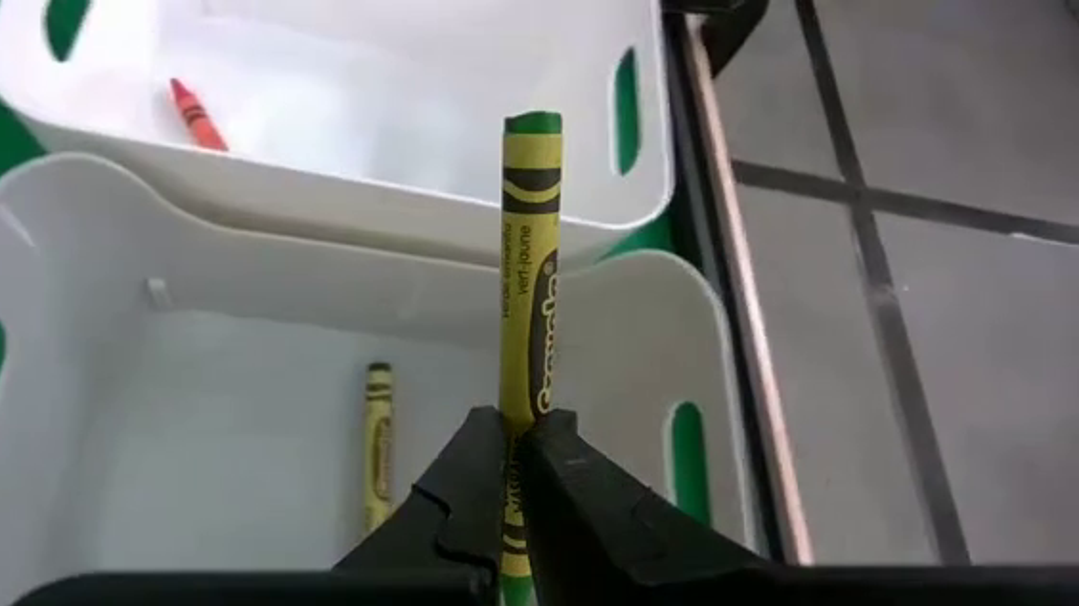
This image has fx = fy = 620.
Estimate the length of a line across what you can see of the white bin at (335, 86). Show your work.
Real size: about 18.8 cm
Edge pixels: (33, 132), (670, 132)
Size in the image = 670 - 33 = 637 px
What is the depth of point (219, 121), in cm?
25.9
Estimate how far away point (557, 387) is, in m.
0.25
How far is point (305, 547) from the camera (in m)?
0.20
